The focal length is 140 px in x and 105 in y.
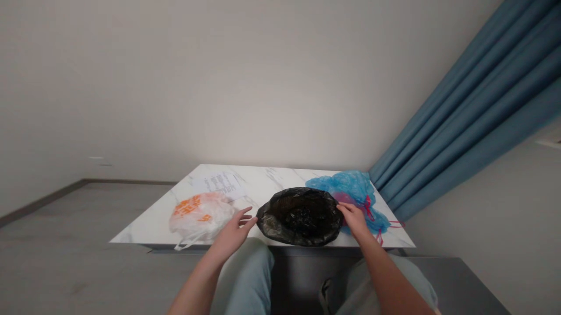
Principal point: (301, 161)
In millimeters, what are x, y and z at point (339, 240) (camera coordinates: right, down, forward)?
(161, 445, 586)

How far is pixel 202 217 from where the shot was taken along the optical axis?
52.7cm

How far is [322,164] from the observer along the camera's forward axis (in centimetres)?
192.1

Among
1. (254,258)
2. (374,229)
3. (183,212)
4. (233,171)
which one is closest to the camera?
(254,258)

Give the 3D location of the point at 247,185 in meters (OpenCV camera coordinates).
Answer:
(-0.323, 0.191, 0.828)

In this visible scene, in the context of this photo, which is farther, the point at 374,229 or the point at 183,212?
the point at 374,229

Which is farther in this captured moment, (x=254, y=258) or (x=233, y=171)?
(x=233, y=171)

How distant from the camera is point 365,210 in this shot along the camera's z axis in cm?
64.7

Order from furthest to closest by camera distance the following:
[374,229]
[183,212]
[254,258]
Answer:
1. [374,229]
2. [183,212]
3. [254,258]

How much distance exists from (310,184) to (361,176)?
0.317 metres

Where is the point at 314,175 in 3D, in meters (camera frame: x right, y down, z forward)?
(0.094, 0.128, 0.956)

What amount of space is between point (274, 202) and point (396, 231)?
633mm

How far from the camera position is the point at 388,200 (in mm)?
851

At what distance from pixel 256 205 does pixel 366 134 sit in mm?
1688

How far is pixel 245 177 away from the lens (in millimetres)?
886

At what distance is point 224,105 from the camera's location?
5.178ft

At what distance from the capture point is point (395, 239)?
2.064ft

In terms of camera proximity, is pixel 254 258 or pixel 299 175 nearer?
pixel 254 258

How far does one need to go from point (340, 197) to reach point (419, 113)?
64.3 cm

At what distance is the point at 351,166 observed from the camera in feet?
6.105

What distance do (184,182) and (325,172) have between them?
894mm

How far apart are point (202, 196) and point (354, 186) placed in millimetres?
725

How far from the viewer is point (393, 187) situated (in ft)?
2.630
